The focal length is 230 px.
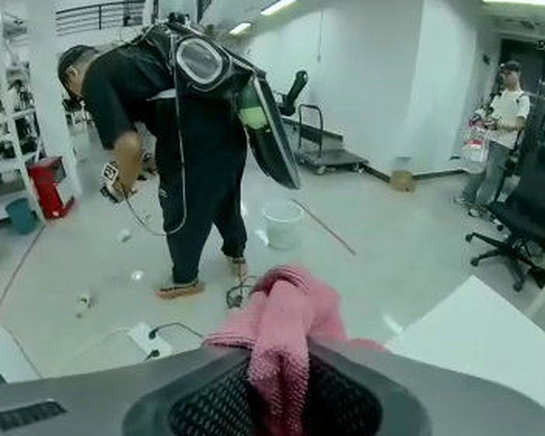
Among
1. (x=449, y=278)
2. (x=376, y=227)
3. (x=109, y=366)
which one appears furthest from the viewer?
(x=376, y=227)

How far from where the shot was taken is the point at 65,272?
4.252 ft

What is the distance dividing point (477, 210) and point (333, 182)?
1.821 meters

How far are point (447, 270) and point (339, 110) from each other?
9.303ft

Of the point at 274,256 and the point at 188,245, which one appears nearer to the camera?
the point at 188,245

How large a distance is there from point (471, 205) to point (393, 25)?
7.910ft

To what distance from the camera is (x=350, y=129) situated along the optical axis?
10.766 feet

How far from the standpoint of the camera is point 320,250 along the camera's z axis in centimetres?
165.1

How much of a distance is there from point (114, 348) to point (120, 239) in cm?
93.6

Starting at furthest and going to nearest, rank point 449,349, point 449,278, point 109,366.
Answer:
1. point 449,278
2. point 109,366
3. point 449,349

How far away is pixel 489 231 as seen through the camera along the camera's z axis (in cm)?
191.1

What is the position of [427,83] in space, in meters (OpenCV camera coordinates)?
(1.873, -1.654, 2.306)

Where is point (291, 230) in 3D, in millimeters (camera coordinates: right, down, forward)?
(123, 83, 1557)

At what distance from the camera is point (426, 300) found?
1249 millimetres

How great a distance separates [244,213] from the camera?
2053mm

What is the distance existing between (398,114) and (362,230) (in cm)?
169.7

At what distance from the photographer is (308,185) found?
2624 mm

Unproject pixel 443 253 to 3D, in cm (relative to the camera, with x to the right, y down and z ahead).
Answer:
(138.0, 28.8, 163.3)

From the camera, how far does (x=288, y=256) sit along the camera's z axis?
62.40 inches

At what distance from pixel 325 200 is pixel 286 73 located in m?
3.449

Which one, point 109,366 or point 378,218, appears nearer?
point 109,366

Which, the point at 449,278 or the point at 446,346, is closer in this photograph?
the point at 446,346

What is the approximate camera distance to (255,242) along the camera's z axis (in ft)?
5.592
